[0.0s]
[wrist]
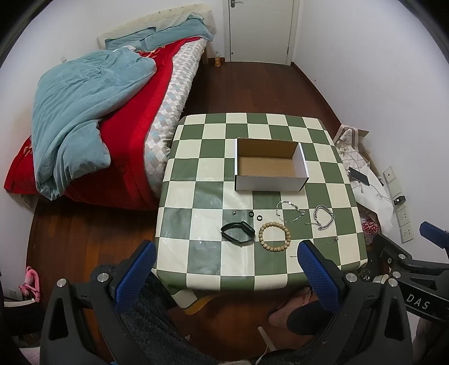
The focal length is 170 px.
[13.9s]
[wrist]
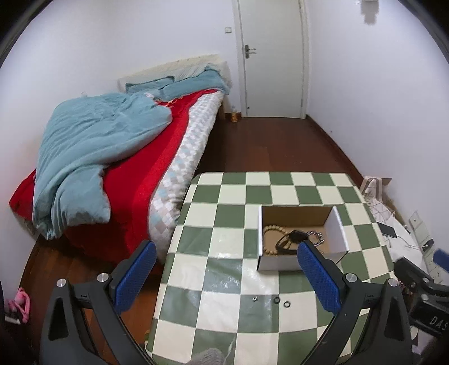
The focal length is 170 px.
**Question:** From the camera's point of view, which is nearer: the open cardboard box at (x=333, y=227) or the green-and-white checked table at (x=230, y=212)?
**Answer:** open cardboard box

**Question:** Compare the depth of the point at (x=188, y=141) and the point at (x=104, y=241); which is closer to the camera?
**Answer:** point at (x=104, y=241)

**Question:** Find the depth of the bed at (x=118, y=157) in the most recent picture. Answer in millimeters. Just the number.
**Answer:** 554

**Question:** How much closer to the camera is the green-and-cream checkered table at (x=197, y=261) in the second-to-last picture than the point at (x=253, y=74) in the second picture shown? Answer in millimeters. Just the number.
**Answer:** 1454

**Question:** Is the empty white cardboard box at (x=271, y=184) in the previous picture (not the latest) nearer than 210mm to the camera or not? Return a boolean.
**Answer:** False

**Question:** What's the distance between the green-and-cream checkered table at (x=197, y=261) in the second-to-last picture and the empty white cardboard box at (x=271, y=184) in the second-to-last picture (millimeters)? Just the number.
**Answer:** 251

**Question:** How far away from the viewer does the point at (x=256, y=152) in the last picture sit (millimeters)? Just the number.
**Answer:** 1503

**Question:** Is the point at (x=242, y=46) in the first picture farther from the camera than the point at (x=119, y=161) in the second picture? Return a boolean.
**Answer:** True

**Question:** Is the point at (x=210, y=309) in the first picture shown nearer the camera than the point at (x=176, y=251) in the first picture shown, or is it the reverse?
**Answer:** point at (x=176, y=251) in the first picture shown

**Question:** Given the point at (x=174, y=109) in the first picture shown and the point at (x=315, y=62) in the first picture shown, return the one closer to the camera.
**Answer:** point at (x=174, y=109) in the first picture shown

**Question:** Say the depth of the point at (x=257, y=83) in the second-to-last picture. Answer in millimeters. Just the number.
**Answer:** 1525

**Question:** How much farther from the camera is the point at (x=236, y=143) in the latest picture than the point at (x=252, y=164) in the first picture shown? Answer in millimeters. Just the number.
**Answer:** 1193

